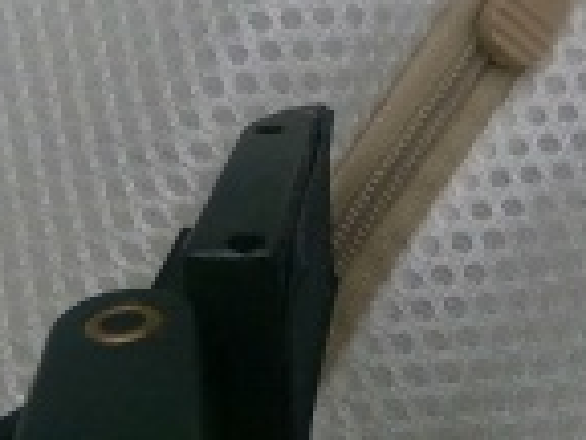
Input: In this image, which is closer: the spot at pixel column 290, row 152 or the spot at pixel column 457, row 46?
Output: the spot at pixel column 290, row 152
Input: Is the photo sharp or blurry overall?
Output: Somewhat blurry
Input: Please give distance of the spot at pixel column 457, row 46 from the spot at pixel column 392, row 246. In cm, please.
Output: 3.3 cm
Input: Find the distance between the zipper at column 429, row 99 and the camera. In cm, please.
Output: 11.9 cm
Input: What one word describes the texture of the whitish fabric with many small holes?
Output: Mesh
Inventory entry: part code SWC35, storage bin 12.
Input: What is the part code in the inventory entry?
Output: The part code is SWC35.
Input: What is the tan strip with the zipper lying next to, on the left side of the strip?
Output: The black gripper
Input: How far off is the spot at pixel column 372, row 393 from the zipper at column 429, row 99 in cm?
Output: 3.9 cm
